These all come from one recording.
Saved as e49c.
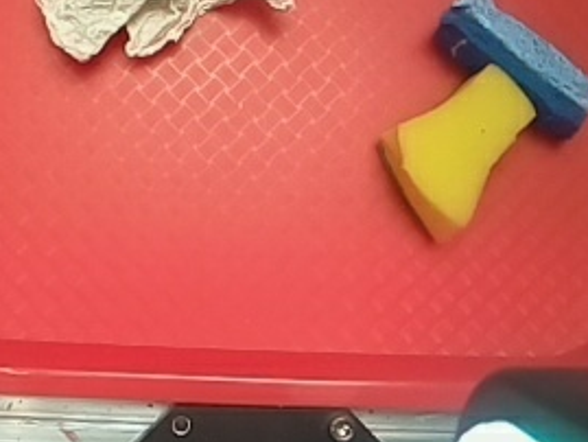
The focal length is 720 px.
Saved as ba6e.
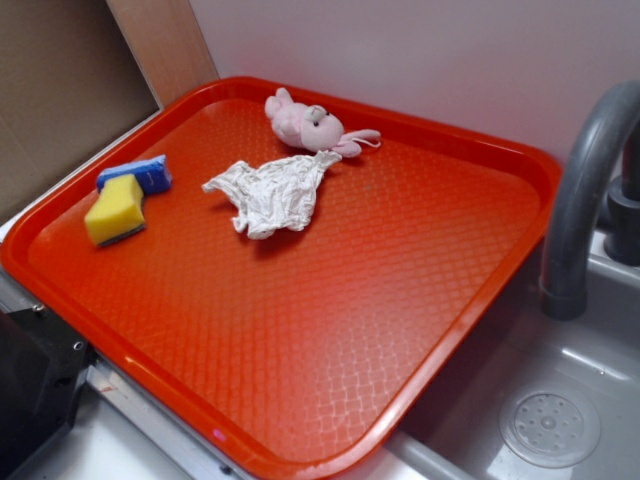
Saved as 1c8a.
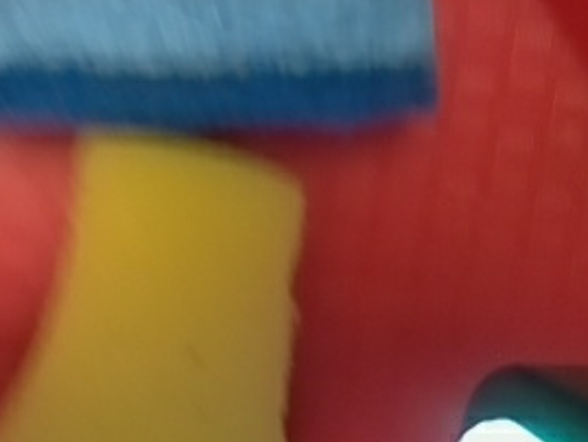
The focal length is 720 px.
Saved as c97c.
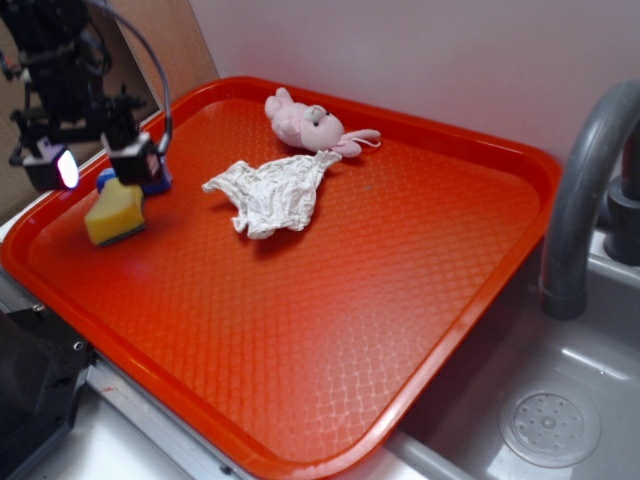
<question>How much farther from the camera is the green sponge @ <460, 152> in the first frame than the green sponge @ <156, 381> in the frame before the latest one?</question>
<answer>192 mm</answer>
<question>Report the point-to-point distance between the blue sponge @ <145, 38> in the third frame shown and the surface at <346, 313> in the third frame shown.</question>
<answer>56 mm</answer>
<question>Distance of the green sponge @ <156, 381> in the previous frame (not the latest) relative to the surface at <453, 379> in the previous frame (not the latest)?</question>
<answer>56 mm</answer>
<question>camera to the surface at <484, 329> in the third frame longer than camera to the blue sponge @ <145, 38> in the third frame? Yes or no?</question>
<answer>yes</answer>
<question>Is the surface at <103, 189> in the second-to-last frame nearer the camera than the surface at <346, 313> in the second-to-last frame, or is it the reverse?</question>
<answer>the surface at <103, 189> in the second-to-last frame</answer>
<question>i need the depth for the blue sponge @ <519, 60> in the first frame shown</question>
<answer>277 mm</answer>
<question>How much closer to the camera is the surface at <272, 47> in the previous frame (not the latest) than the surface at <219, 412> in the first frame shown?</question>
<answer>191 mm</answer>
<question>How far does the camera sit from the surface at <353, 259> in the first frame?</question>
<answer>290 mm</answer>
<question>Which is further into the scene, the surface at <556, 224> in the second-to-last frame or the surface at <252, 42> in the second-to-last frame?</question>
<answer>the surface at <556, 224> in the second-to-last frame</answer>
